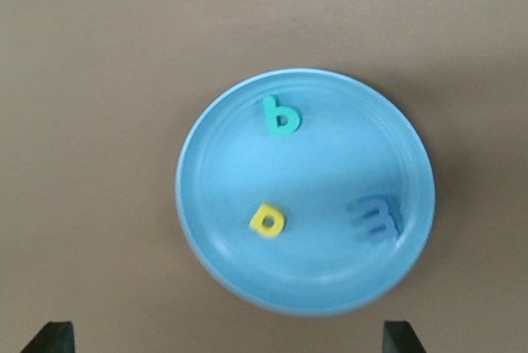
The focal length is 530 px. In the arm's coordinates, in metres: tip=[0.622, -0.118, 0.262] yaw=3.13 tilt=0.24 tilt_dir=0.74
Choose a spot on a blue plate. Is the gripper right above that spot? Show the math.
Blue plate: pixel (308, 144)
Spot straight below the gripper: (308, 135)
Error right in the image ~ 0.000 m
Error up in the image ~ -0.007 m
Image right, in the arm's axes = (cos(yaw), sin(yaw)) = (cos(3.13), sin(3.13)) = (-1.000, 0.012)
Image up, in the arm's axes = (-sin(yaw), cos(yaw)) = (-0.012, -1.000)
Move = error right * image right + error up * image up = 0.000 * (-1.000, 0.012) + (-0.007) * (-0.012, -1.000) = (0.000, 0.007) m
Goal = tip + move = (0.622, -0.118) + (0.000, 0.007) = (0.622, -0.111) m
Distance to move = sqrt(0.000**2 + 0.007**2) = 0.007 m
Lined up (within 0.02 m)? 0.007 < 0.02, so yes
